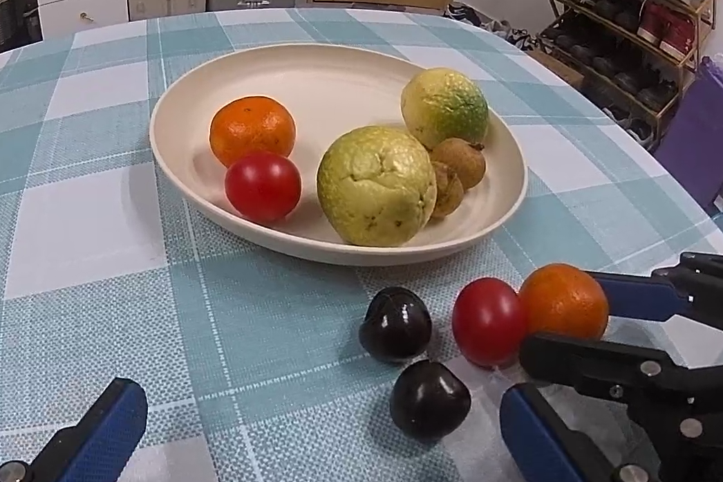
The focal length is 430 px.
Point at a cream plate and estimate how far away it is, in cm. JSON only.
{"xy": [508, 187], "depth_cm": 22.7}
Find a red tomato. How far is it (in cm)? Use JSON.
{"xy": [263, 187], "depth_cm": 18.9}
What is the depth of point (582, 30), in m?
1.539
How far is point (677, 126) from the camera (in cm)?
117.7
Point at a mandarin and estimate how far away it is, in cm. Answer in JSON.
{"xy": [252, 131], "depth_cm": 21.0}
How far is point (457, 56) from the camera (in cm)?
39.3
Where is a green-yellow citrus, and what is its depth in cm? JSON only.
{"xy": [446, 107], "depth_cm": 23.7}
